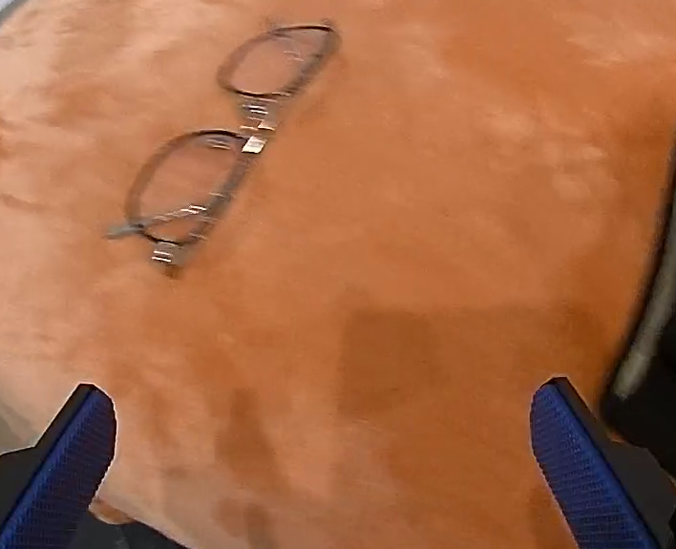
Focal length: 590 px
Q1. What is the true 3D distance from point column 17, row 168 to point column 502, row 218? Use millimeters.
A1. 216 mm

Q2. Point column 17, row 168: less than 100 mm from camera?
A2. no

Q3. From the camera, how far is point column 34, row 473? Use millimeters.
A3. 81 mm

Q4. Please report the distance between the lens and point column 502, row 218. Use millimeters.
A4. 235 mm

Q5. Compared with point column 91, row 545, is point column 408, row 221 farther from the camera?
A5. no

